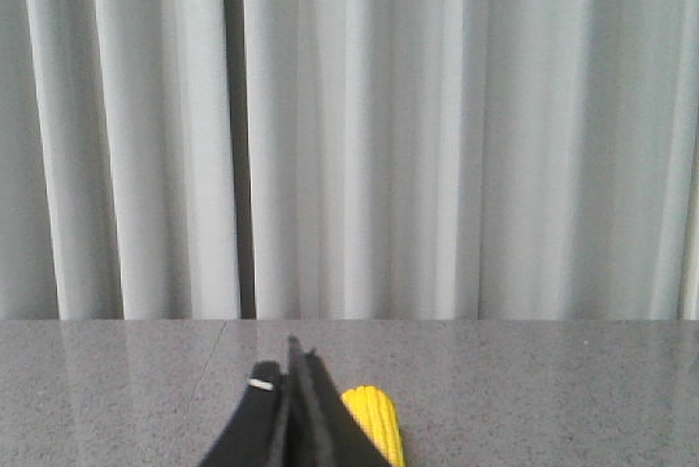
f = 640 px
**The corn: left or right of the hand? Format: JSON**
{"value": "right"}

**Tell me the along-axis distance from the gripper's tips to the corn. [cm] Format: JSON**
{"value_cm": 33}

